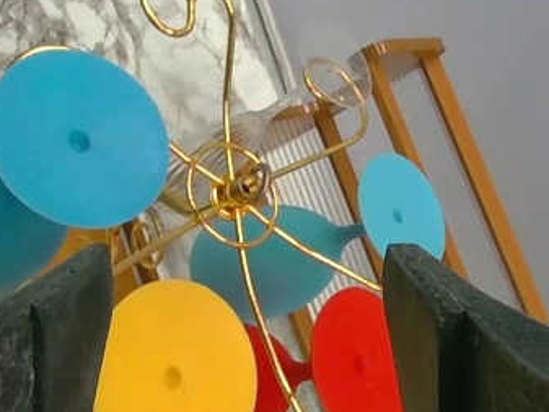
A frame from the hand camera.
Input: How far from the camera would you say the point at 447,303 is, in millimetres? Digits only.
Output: 104
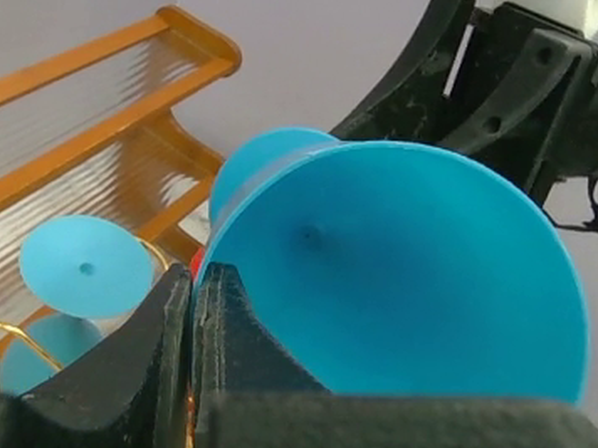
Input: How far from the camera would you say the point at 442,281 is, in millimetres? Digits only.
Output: 173
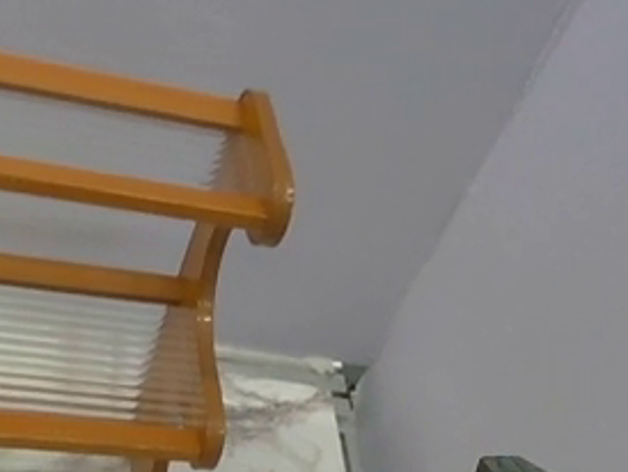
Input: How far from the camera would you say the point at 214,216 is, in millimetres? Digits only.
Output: 437
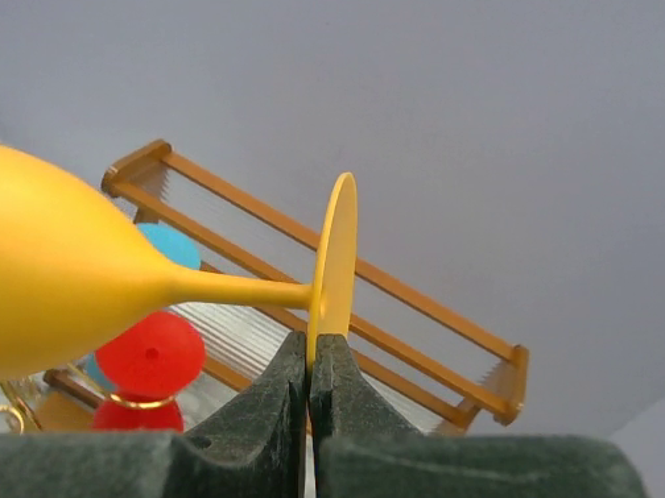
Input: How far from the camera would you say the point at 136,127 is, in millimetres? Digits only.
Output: 837
